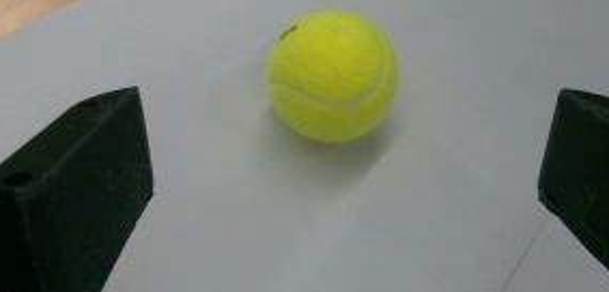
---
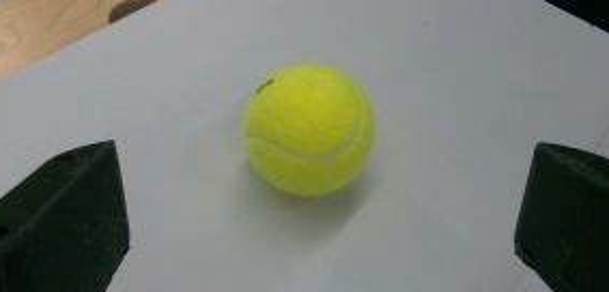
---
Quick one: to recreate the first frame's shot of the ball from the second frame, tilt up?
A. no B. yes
A
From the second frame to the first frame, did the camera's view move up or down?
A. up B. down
B
